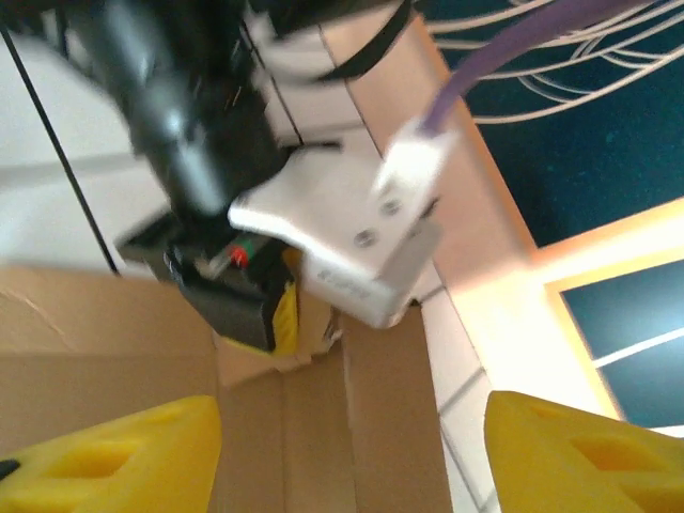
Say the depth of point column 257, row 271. About 169 millimetres from the camera.
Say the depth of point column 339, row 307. About 163 millimetres from the camera.
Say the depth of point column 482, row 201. About 404 millimetres from the camera.
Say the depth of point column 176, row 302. About 285 millimetres from the camera.
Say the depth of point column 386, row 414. About 173 millimetres from the camera.
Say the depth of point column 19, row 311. About 232 millimetres from the camera.
